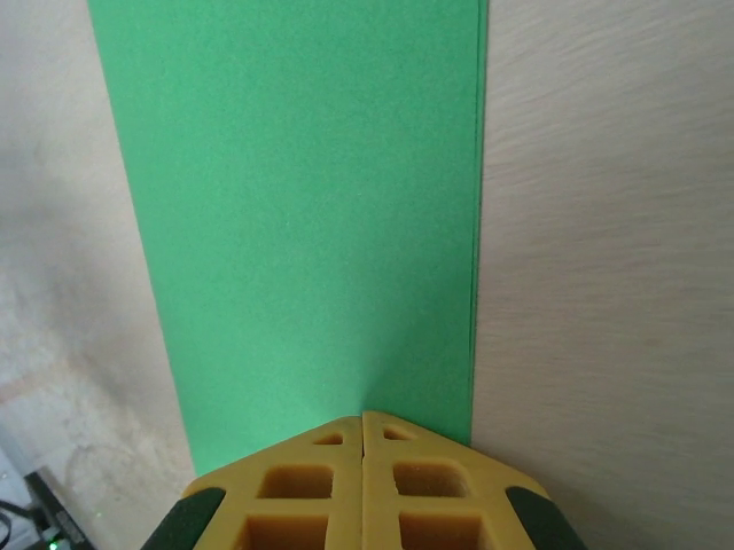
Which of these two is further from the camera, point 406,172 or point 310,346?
point 310,346

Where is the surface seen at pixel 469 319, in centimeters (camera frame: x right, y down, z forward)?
(1.6, 0.7, 6.9)

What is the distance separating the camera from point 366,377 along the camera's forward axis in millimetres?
87

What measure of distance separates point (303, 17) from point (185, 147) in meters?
0.045

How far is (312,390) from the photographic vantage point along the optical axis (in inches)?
3.93

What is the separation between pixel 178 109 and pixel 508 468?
0.316 feet

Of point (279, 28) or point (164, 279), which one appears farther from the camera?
point (164, 279)

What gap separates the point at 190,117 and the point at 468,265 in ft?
0.227

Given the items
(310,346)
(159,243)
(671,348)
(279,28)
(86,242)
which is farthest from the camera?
(86,242)

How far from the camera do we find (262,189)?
9.0 centimetres

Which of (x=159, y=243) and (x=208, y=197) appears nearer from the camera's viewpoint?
(x=208, y=197)

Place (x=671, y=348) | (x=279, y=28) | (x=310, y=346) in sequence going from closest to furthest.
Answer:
1. (x=671, y=348)
2. (x=279, y=28)
3. (x=310, y=346)

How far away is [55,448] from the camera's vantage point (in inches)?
13.05

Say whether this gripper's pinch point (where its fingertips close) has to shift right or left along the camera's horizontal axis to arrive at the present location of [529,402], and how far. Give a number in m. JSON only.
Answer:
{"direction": "right", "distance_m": 0.024}

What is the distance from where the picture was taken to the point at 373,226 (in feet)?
0.245

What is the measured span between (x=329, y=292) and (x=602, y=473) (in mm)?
52

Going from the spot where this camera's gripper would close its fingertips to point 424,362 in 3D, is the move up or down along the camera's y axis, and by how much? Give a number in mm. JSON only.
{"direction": "up", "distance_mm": 19}

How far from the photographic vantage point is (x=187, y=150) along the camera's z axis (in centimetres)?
10.2

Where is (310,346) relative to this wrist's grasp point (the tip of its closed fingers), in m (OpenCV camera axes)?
(-0.012, -0.018, 0.002)

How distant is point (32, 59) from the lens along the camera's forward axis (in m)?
0.141

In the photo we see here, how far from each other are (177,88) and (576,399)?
0.097 metres

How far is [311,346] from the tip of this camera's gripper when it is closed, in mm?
22

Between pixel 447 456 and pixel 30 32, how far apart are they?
16.6 centimetres

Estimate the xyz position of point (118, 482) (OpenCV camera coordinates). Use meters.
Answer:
(-0.133, 0.114, 0.242)

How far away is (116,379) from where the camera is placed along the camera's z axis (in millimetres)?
188

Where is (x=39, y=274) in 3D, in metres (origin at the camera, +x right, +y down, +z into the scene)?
(-0.154, 0.001, 0.212)

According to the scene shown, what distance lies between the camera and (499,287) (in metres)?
0.064
